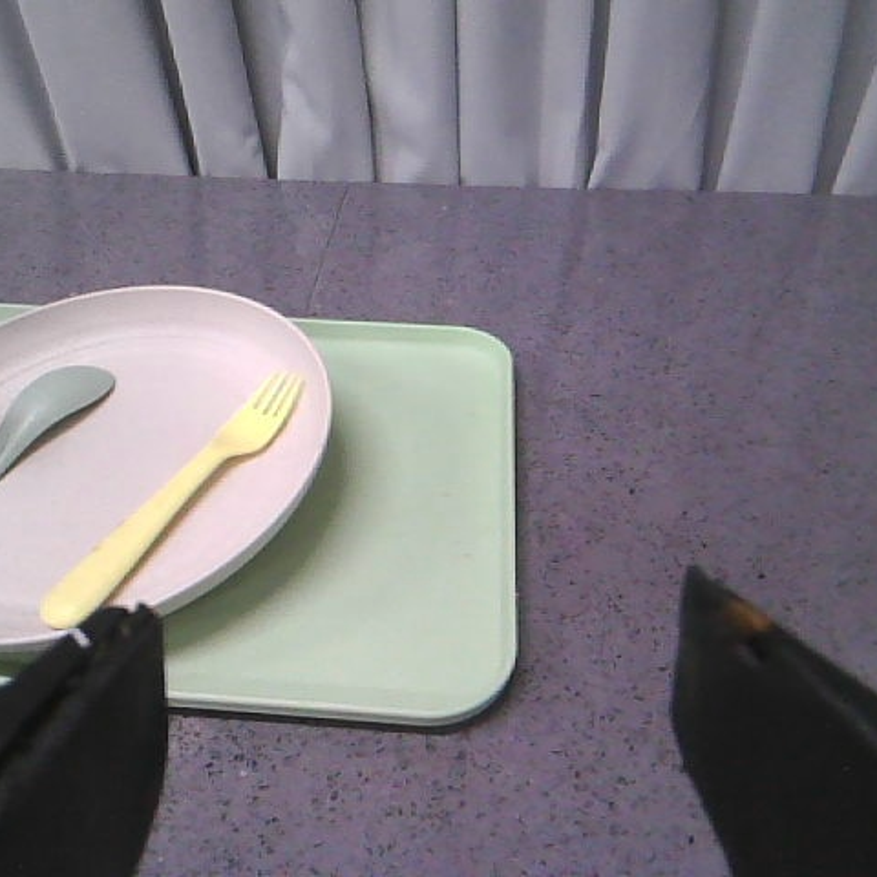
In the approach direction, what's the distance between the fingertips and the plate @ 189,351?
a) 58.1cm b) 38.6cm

b)

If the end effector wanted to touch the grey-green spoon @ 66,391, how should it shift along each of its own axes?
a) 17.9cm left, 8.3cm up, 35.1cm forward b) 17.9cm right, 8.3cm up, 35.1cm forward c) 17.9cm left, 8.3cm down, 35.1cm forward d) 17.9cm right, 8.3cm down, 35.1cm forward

c)

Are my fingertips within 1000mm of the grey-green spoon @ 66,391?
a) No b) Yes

b)

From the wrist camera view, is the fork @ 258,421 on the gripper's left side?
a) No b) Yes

b)

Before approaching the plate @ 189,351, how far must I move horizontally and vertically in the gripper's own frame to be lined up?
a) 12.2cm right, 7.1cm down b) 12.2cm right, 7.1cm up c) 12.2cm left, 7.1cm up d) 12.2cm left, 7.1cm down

d)

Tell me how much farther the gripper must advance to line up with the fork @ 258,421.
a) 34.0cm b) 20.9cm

a)

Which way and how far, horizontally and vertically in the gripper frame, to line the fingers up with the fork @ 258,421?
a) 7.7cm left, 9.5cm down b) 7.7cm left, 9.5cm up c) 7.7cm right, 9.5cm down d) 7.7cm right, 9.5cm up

a)

